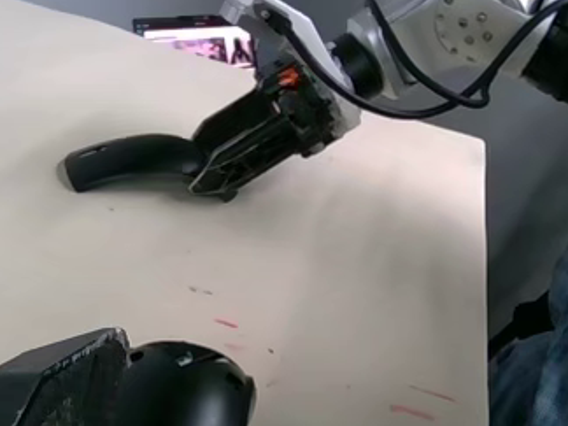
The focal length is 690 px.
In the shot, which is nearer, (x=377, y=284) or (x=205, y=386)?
(x=205, y=386)

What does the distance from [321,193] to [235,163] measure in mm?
78

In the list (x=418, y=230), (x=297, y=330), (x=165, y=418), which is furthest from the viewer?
(x=418, y=230)

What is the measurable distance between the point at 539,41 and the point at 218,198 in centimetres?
22.2

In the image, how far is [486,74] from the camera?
0.43 meters

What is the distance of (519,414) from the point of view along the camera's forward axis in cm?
86.2

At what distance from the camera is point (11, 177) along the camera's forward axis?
433mm

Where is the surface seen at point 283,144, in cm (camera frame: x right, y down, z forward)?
(0.0, -4.2, 45.0)

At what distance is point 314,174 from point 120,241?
189mm

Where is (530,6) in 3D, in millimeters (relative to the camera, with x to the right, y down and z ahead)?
(146, -122, 418)

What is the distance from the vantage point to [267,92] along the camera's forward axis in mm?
442

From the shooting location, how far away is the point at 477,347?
1.196 ft

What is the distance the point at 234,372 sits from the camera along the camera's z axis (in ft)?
0.90

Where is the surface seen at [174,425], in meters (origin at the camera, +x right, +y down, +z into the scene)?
(-0.039, 0.076, 0.242)

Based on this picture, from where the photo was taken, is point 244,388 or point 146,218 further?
point 146,218

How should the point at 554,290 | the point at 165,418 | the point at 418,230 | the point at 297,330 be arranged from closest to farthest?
the point at 165,418, the point at 297,330, the point at 418,230, the point at 554,290

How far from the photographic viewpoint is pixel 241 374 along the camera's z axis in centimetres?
27.6

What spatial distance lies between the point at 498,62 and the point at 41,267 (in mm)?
290

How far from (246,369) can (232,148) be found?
0.18 metres

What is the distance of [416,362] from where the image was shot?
342mm

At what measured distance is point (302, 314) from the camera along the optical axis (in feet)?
1.18

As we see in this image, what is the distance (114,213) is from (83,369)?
341 millimetres
